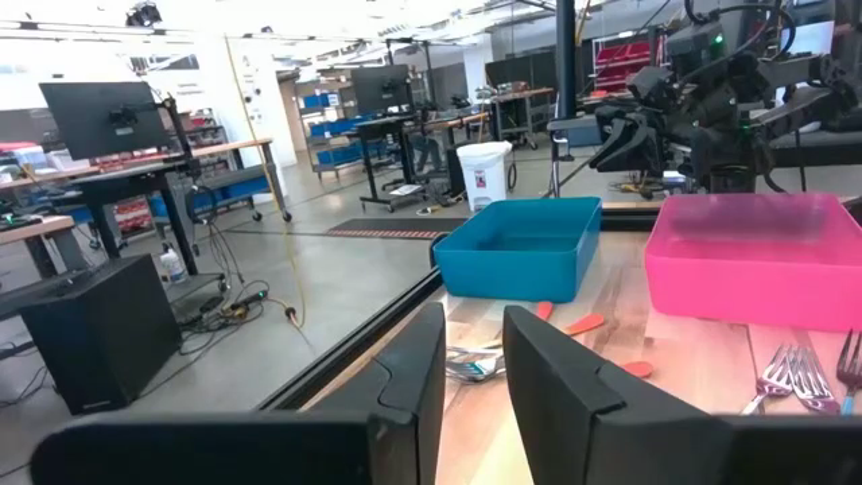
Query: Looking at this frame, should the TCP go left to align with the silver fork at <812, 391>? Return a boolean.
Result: False
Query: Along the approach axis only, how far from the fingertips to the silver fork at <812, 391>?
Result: Around 174 mm.
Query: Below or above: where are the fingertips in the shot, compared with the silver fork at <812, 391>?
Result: Above.
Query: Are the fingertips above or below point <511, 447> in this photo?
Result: Above.
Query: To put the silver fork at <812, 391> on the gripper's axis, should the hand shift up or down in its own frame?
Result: Down.
